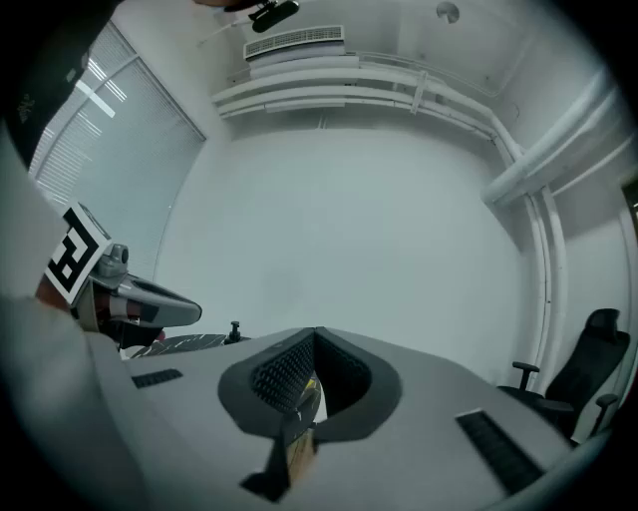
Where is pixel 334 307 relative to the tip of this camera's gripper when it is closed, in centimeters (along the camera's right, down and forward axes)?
(10.7, 29.5, 84.1)

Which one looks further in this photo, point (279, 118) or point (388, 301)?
point (279, 118)

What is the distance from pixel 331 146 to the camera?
3.948 feet

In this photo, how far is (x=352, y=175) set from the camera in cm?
111.4

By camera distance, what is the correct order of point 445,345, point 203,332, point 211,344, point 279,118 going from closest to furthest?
1. point 211,344
2. point 445,345
3. point 203,332
4. point 279,118

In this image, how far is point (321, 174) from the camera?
3.780 feet

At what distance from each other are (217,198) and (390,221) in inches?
60.31

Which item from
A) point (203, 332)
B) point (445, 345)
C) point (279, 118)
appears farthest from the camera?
point (279, 118)

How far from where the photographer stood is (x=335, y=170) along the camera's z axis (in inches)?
45.05

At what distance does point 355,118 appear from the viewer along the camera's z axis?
4.125ft

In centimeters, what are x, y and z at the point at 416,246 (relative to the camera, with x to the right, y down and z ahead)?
(67.7, -5.9, 94.3)

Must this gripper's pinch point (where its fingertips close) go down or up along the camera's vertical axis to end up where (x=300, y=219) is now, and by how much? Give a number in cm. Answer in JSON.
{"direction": "up", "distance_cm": 31.7}

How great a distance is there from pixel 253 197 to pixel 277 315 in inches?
38.77

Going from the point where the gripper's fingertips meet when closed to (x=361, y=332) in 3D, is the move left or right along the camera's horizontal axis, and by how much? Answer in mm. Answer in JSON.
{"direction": "right", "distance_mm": 280}

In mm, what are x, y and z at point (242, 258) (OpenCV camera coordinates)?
(-589, 34, 1088)

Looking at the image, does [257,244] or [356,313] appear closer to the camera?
[356,313]

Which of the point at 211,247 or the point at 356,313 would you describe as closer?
the point at 356,313

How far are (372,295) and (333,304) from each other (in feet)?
0.853

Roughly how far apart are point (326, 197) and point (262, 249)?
0.622 metres

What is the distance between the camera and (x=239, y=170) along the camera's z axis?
128.7 cm

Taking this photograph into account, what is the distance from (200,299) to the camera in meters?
1.048

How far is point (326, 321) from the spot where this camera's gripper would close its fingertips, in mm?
917

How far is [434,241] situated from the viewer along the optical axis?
0.927 meters

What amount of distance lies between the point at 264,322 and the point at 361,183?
1.267 meters

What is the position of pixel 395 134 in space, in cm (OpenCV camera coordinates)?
(74.5, -117.8, 114.9)

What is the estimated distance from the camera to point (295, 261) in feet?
3.410

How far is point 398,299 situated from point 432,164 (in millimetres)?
1214
